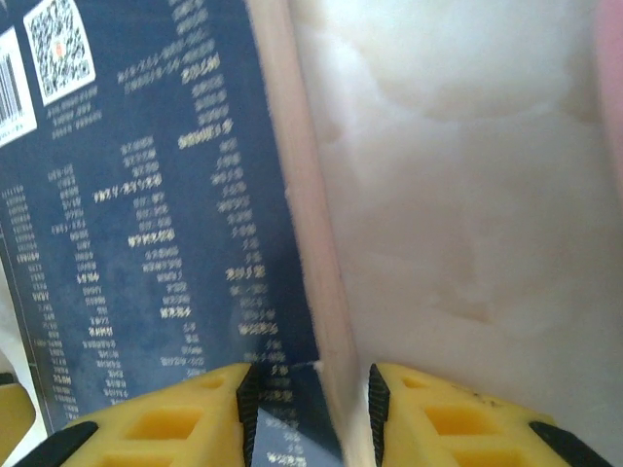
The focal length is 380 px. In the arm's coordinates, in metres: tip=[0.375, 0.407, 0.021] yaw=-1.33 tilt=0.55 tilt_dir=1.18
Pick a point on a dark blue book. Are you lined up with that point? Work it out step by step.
Dark blue book: pixel (146, 214)
Spot straight below the gripper: (314, 382)
Offset right in the picture ≈ -0.048 m
Offset up in the picture ≈ 0.040 m
Picture right, in the arm's axes = (cos(yaw), sin(yaw)) = (cos(-1.33), sin(-1.33)) = (0.238, -0.971)
Picture up, in the arm's axes = (-sin(yaw), cos(yaw)) = (0.971, 0.238)
Move = offset right × picture right + offset up × picture up = -0.048 × (0.238, -0.971) + 0.040 × (0.971, 0.238) = (0.027, 0.056) m
New position = tip + move = (0.375, 0.407) + (0.027, 0.056) = (0.402, 0.463) m
Distance to move = √(0.027² + 0.056²) = 0.062 m
Lined up (within 0.02 m)? 0.062 ≥ 0.02, so no
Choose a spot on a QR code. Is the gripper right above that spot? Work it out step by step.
QR code: pixel (59, 44)
Spot straight below the gripper: (314, 382)
Offset right in the picture ≈ -0.075 m
Offset up in the picture ≈ 0.087 m
Picture right, in the arm's axes = (cos(yaw), sin(yaw)) = (cos(-1.33), sin(-1.33)) = (0.238, -0.971)
Picture up, in the arm's axes = (-sin(yaw), cos(yaw)) = (0.971, 0.238)
Move = offset right × picture right + offset up × picture up = -0.075 × (0.238, -0.971) + 0.087 × (0.971, 0.238) = (0.067, 0.094) m
New position = tip + move = (0.375, 0.407) + (0.067, 0.094) = (0.442, 0.501) m
Distance to move = √(0.067² + 0.094²) = 0.115 m
Lined up (within 0.02 m)? 0.115 ≥ 0.02, so no
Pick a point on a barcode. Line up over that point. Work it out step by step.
Barcode: pixel (7, 88)
Spot straight below the gripper: (314, 382)
Offset right in the picture ≈ -0.104 m
Offset up in the picture ≈ 0.078 m
Picture right, in the arm's axes = (cos(yaw), sin(yaw)) = (cos(-1.33), sin(-1.33)) = (0.238, -0.971)
Picture up, in the arm's axes = (-sin(yaw), cos(yaw)) = (0.971, 0.238)
Move = offset right × picture right + offset up × picture up = -0.104 × (0.238, -0.971) + 0.078 × (0.971, 0.238) = (0.051, 0.120) m
New position = tip + move = (0.375, 0.407) + (0.051, 0.120) = (0.426, 0.527) m
Distance to move = √(0.051² + 0.120²) = 0.130 m
Lined up before the move (within 0.02 m)? 0.130 ≥ 0.02, so no
